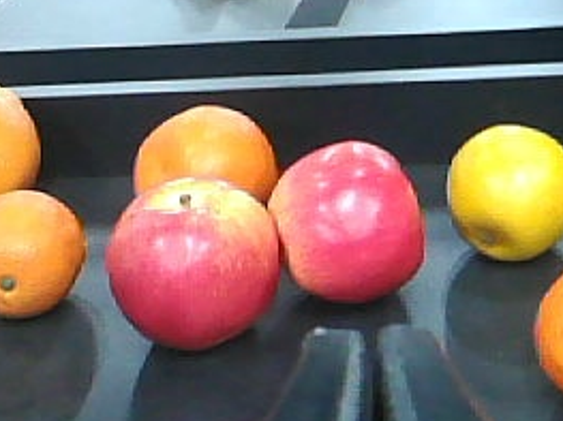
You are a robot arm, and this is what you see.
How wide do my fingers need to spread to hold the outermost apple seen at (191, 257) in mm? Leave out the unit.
96

